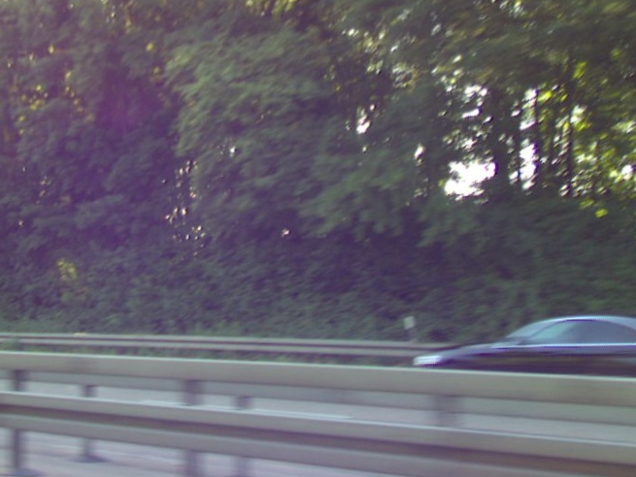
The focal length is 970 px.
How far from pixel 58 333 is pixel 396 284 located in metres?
10.7

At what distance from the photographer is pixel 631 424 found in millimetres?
7388

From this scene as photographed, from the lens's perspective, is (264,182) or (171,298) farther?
(171,298)

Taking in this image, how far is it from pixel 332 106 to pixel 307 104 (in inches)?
32.6

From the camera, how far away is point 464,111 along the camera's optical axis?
861 inches

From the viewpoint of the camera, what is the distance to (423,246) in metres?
22.6

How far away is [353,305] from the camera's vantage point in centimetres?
2545

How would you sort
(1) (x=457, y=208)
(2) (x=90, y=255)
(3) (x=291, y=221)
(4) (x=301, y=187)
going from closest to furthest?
(1) (x=457, y=208) → (4) (x=301, y=187) → (3) (x=291, y=221) → (2) (x=90, y=255)

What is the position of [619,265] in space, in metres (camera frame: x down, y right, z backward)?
(0.61, 6.37, -22.57)

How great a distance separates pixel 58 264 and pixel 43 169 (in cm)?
367

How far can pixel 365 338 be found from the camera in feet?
77.1

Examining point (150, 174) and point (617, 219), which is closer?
point (617, 219)

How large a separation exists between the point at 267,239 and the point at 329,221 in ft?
18.9

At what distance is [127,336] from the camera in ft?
96.5

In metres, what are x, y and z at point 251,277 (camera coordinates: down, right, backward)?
(1.03, -1.85, -26.82)

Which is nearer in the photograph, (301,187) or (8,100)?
(301,187)

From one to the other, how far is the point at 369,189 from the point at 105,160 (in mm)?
10678

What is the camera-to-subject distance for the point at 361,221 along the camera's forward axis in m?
23.1

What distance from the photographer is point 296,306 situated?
26.4 metres

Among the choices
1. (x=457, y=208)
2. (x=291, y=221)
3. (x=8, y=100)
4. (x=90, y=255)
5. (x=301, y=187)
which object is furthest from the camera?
(x=8, y=100)

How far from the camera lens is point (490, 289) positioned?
23888 mm

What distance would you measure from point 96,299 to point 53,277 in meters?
2.44

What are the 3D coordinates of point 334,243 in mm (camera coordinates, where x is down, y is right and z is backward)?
(120, 362, -25084)
